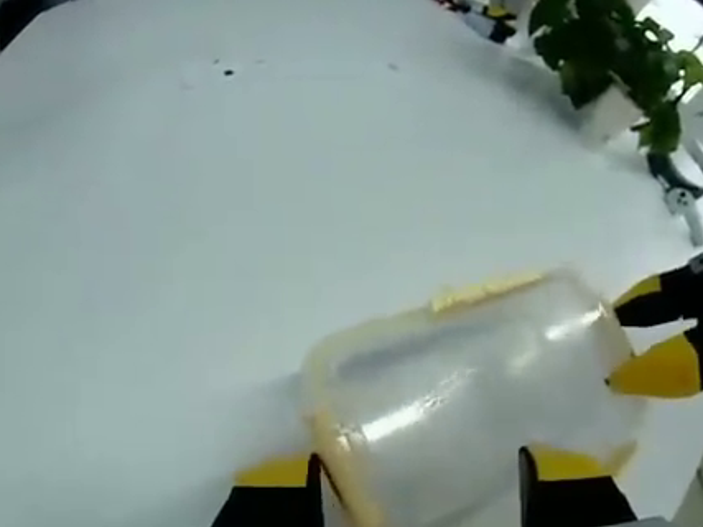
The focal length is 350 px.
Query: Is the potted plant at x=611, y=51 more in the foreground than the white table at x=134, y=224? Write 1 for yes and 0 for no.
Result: 0
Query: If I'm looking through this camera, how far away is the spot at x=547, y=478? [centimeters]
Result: Approximately 7 centimeters
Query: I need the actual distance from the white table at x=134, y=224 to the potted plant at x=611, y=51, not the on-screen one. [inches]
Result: Approximately 24 inches
